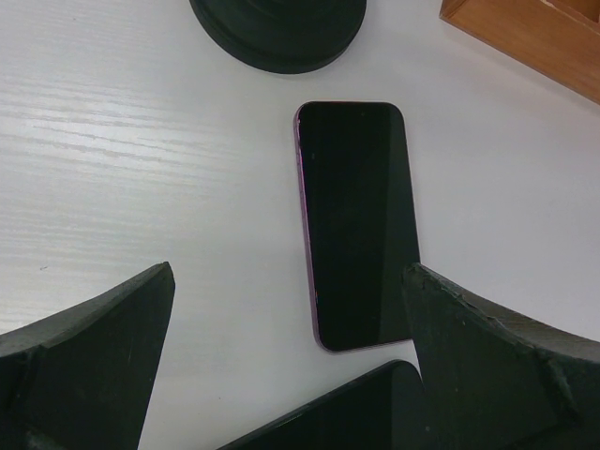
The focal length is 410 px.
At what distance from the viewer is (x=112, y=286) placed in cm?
20.5

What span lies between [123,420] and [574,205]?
32.6cm

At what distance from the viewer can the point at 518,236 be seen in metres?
0.285

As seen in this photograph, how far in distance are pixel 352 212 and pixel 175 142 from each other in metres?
0.108

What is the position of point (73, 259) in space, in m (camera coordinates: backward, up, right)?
(-0.201, -0.017, -0.114)

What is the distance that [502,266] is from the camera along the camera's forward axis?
0.910 ft

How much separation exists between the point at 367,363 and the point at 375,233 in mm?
77

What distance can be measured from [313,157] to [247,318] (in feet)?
0.324

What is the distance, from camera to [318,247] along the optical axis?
0.763ft

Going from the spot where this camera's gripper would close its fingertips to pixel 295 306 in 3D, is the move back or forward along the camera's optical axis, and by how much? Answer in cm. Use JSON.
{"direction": "forward", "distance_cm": 8.3}

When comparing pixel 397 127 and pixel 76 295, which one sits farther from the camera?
pixel 397 127

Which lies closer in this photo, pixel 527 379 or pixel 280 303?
pixel 527 379

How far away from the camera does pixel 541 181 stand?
0.973ft

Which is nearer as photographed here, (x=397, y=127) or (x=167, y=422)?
(x=167, y=422)

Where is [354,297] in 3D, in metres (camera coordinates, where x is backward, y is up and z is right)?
(-0.236, -0.042, 0.032)

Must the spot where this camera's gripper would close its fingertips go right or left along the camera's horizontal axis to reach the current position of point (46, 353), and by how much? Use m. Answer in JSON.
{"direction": "left", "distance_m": 0.041}

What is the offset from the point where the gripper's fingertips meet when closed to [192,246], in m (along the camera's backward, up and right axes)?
(-0.070, 0.006, -0.054)

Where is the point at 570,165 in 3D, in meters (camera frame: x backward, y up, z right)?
(-0.307, 0.045, 0.203)

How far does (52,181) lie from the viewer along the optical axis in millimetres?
202

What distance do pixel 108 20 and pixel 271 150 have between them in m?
0.114

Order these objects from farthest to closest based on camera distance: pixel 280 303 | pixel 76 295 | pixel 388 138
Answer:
pixel 388 138, pixel 280 303, pixel 76 295

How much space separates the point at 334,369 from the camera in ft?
0.768

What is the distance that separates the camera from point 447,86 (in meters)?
0.282

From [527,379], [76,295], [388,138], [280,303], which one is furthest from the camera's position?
[388,138]

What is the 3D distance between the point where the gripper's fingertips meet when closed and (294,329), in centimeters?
9.1

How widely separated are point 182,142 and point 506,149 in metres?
0.223

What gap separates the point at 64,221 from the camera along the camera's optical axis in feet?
0.662
